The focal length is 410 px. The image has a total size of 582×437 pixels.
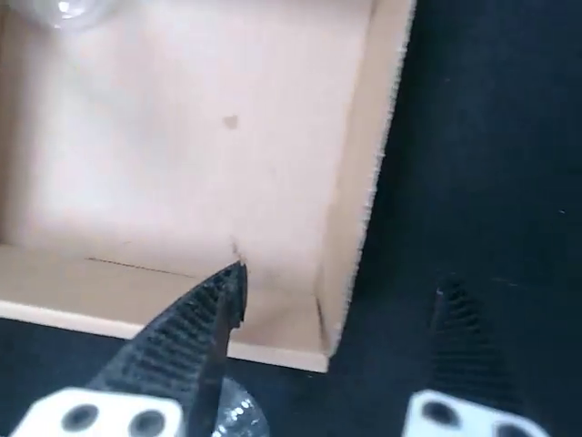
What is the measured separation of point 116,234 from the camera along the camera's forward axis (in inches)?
7.42

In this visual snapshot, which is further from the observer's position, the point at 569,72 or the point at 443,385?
the point at 569,72

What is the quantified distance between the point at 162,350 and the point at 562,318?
182 mm

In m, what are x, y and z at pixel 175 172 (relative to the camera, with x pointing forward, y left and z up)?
(0.184, 0.050, 0.019)

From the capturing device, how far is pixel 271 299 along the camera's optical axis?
176 millimetres

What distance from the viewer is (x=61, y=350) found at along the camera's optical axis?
0.639 ft

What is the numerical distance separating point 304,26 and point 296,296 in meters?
0.115

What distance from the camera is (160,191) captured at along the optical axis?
0.607 feet

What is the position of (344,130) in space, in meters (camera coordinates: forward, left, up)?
(0.178, -0.025, 0.036)

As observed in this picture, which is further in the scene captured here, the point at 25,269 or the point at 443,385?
the point at 25,269

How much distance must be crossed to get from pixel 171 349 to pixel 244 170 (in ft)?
0.333

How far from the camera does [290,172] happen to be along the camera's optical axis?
7.13 inches

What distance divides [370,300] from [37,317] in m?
0.133

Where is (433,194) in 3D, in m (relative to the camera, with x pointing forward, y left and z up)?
(0.184, -0.066, 0.009)

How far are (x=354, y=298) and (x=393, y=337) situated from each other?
2.5 centimetres

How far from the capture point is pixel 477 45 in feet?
0.578

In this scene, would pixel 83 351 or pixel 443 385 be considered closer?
pixel 443 385

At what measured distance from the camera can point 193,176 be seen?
18.3cm

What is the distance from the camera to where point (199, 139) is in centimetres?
18.1

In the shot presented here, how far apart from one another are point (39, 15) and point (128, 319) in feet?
0.450

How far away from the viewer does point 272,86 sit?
0.577ft
